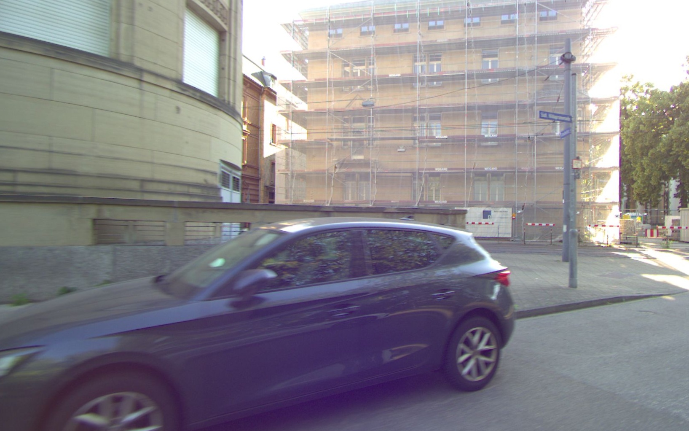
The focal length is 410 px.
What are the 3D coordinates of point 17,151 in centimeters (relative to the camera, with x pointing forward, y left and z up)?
(663, 496, 94)

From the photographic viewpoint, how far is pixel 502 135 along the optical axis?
83.6 feet

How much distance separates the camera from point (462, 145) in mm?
25768

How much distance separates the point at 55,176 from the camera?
22.8 ft

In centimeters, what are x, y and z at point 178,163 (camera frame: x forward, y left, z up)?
(865, 336, 102)

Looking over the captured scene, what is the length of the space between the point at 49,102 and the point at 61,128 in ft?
1.38

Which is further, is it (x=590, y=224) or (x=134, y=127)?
(x=590, y=224)

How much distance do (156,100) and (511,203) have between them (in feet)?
71.4

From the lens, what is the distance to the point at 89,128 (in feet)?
23.9

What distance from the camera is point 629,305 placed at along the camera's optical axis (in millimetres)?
6993

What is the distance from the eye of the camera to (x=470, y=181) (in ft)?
89.5

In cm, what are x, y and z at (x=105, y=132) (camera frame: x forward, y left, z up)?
(747, 413, 139)

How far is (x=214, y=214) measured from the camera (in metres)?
7.48

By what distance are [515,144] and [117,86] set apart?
2429 centimetres

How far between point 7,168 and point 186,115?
317 cm

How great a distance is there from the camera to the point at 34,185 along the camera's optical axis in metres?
6.73

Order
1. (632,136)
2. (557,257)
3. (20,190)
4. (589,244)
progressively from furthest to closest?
1. (632,136)
2. (589,244)
3. (557,257)
4. (20,190)

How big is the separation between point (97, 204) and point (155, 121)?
211 centimetres

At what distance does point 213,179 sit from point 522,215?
2201 centimetres

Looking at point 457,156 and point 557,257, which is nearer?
point 557,257

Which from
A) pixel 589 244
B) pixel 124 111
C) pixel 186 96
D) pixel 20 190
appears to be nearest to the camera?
pixel 20 190

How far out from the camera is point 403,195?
28.4 m

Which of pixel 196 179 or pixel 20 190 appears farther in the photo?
pixel 196 179
